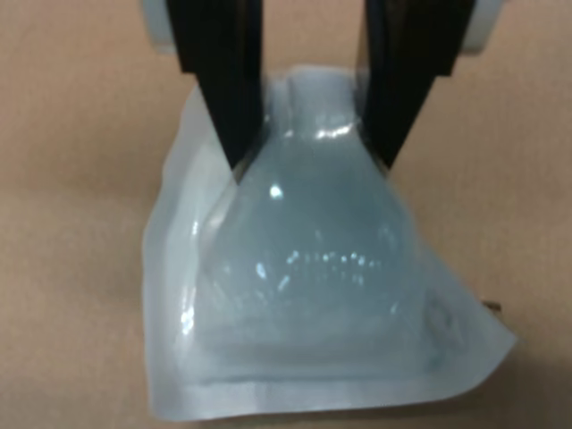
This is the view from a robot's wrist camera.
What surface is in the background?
Plain tan, cardboard-like surface
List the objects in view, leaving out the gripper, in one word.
Packet
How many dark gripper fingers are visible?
Two
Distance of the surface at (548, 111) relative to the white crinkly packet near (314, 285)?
8.4cm.
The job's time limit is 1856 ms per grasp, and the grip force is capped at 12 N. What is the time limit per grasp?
The time limit is 1856 ms per grasp.
